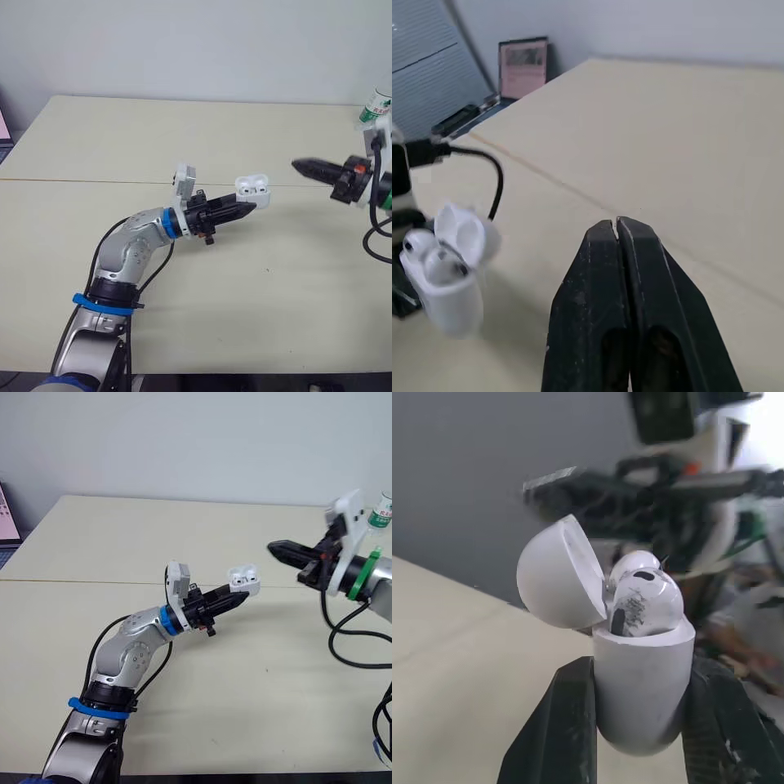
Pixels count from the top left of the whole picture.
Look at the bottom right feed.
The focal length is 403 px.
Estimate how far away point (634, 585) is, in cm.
7.6
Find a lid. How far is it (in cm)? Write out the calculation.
Pixel: (555, 575)
Edges: (537, 534), (584, 627)
Apparent size = √((584 - 537)² + (627 - 534)²) = 104 px
Real size ≈ 2.0 cm
Depth = focal length × real size / apparent size = 403 × 2.0 / 104 = 7.8 cm
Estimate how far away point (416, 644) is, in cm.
41.4
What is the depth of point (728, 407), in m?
0.206
